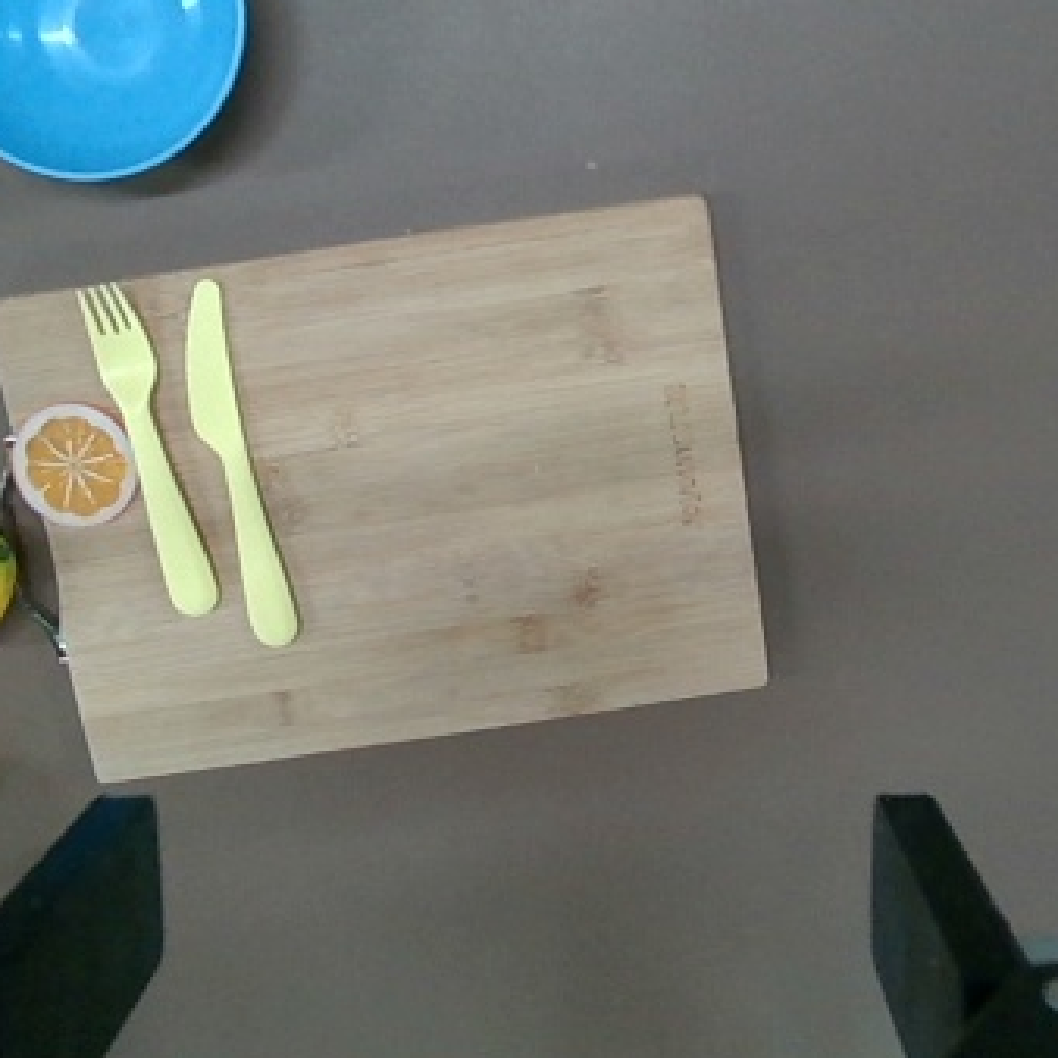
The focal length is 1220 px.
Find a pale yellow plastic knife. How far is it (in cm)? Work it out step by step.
Location: (214, 389)
Endpoints: (191, 292), (274, 645)
Span in the image = √((274 - 191)² + (645 - 292)²) = 363 px
Real span ≈ 16.9 cm
Distance = focal length × real span / span in the image = 1220 × 16.9 / 363 = 56.8 cm
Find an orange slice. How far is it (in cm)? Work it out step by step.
Location: (73, 452)
Endpoints: (10, 464), (133, 464)
Span in the image = 133 - 10 = 123 px
Real span ≈ 5.6 cm
Distance = focal length × real span / span in the image = 1220 × 5.6 / 123 = 55.5 cm
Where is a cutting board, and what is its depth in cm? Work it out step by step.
Location: (493, 421)
Endpoints: (48, 539), (735, 441)
Span in the image = √((735 - 48)² + (539 - 441)²) = 694 px
Real span ≈ 32.2 cm
Distance = focal length × real span / span in the image = 1220 × 32.2 / 694 = 56.6 cm
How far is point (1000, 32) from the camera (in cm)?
55.1
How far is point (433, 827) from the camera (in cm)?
60.5
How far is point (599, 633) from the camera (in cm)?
57.7
